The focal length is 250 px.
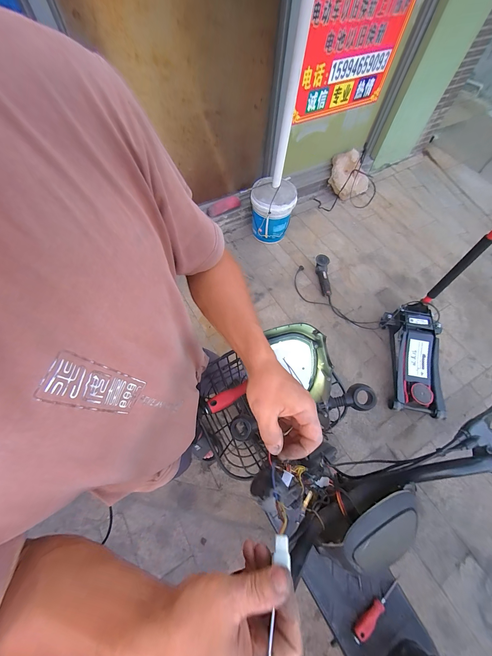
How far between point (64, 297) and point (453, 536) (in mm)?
1583

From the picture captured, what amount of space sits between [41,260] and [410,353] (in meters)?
1.520

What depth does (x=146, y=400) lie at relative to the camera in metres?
0.308

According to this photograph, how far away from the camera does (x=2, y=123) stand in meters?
0.144

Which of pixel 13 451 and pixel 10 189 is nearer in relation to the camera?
pixel 10 189

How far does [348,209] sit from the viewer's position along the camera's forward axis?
1.814 metres

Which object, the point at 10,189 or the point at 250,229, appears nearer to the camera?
the point at 10,189

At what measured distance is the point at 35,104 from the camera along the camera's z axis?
0.497 ft

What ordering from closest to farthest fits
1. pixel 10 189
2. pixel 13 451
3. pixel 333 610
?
pixel 10 189
pixel 13 451
pixel 333 610

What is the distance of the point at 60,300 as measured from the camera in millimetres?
177

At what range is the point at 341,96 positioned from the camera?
144.2cm

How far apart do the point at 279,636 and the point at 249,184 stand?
180.1 centimetres

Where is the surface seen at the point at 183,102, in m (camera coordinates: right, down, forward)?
(-0.277, -0.998, 1.094)

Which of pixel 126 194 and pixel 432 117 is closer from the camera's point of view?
pixel 126 194

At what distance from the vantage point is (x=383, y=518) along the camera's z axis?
0.321 meters

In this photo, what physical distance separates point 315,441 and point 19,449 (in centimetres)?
26.1

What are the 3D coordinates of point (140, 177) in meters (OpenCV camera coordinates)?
(-0.089, -0.127, 0.209)

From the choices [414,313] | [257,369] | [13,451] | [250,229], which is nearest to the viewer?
[13,451]

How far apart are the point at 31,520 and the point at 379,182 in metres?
2.595

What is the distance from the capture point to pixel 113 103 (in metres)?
0.181

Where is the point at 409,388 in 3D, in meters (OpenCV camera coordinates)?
(0.820, 0.303, 1.237)

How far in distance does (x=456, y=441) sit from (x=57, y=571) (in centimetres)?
51.4

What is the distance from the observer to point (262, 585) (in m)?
0.200
